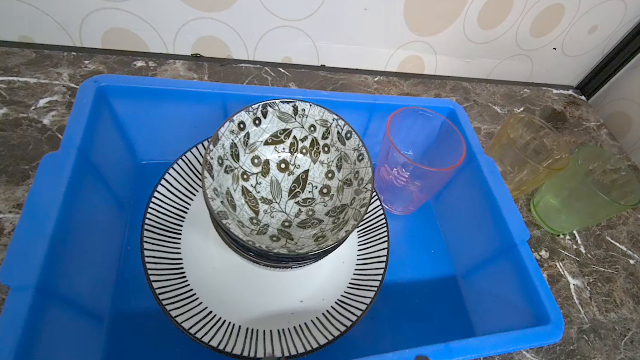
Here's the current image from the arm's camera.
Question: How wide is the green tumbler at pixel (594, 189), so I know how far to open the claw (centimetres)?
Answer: 7.5 centimetres

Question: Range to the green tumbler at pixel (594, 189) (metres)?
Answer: 0.341 metres

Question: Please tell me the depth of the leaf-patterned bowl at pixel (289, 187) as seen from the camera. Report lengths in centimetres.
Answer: 26.1 centimetres

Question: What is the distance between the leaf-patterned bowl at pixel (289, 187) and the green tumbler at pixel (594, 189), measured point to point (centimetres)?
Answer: 33.6 centimetres

